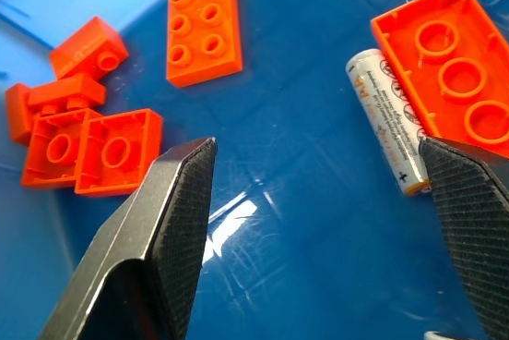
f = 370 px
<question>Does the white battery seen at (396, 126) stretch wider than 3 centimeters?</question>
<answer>no</answer>
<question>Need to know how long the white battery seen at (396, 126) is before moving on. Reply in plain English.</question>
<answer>Around 5.1 centimeters, longest side.</answer>
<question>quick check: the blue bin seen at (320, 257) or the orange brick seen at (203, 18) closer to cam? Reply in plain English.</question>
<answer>The closer one is the blue bin.</answer>
